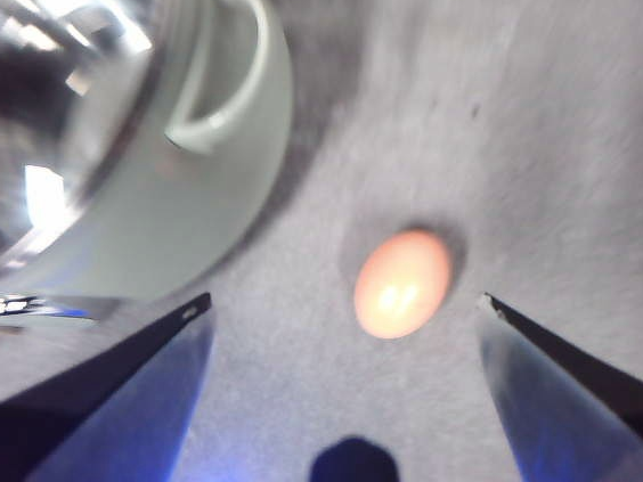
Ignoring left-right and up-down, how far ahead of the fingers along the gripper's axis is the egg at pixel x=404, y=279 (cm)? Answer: 10.8 centimeters
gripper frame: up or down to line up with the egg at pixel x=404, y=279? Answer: down
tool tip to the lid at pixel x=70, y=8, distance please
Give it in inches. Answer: 11.6 inches
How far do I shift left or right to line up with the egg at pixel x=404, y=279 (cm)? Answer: 2.9 centimeters right
